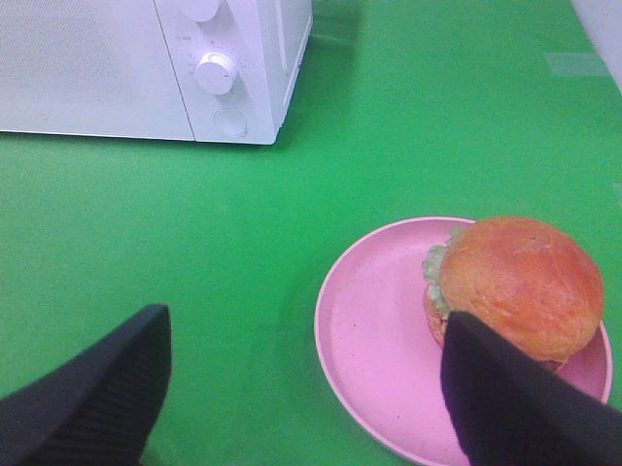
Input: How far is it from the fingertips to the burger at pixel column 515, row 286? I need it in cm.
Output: It's 20.4 cm.
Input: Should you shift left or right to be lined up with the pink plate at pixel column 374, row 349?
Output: Confirmed: right.
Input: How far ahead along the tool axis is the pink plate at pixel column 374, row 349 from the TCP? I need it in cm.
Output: 21.1 cm in the pointing direction.
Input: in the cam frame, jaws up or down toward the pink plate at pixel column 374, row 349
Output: Down, in its own frame.
